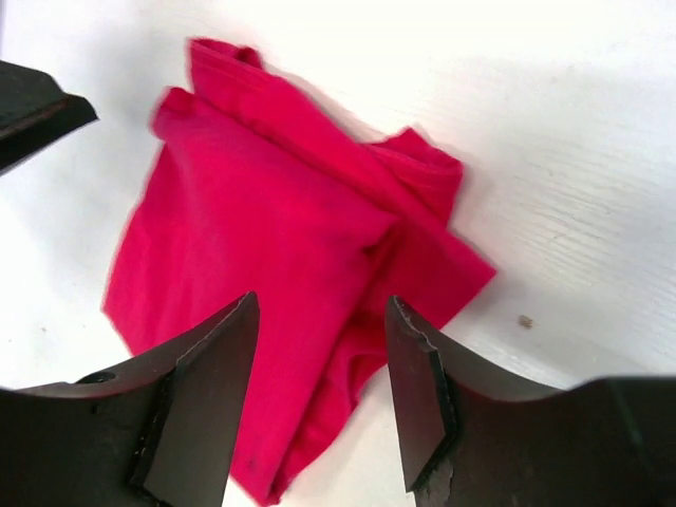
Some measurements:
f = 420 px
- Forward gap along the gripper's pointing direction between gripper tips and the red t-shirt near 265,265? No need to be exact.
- 60mm
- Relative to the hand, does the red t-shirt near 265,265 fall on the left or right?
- Left
